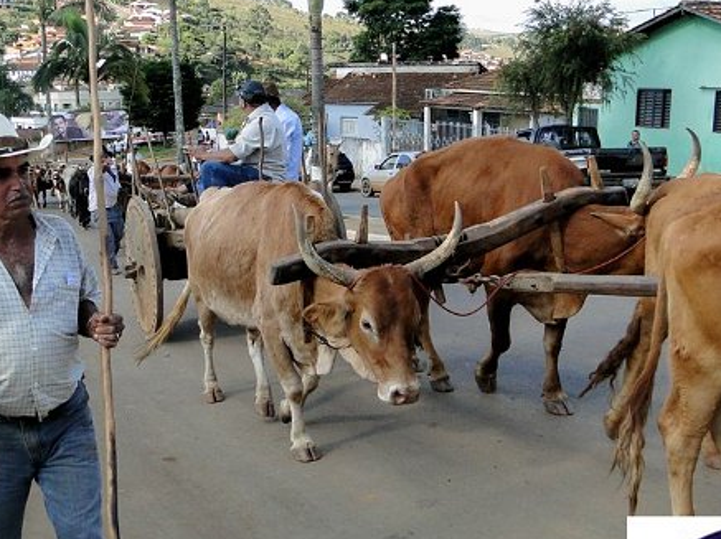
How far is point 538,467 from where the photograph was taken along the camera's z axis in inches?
216

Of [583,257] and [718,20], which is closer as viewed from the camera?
[583,257]

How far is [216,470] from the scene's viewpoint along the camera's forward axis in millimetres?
5519

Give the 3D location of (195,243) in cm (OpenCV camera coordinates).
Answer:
(-120, -19, 683)

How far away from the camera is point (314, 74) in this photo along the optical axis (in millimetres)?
17981

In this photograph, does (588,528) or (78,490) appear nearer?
(78,490)

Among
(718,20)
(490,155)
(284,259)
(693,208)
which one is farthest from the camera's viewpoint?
(718,20)

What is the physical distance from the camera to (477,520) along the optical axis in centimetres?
477

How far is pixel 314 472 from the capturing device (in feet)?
18.0

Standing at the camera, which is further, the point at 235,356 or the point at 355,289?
the point at 235,356

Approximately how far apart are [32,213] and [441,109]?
35.2 m

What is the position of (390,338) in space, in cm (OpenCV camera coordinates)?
(15, 35, 473)

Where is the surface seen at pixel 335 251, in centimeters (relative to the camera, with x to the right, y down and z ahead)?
(-14, -10, 523)

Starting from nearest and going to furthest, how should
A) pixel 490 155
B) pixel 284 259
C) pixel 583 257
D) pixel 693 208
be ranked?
1. pixel 693 208
2. pixel 284 259
3. pixel 583 257
4. pixel 490 155

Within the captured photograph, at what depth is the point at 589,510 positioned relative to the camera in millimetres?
4865

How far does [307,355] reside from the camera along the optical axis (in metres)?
5.55

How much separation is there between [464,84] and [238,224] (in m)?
32.0

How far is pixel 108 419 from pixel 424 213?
4.72 m

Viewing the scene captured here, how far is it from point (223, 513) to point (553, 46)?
21537 millimetres

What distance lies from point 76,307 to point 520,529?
252cm

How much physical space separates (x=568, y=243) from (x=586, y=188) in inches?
14.8

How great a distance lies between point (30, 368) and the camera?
10.3ft

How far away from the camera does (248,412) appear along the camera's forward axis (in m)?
6.68
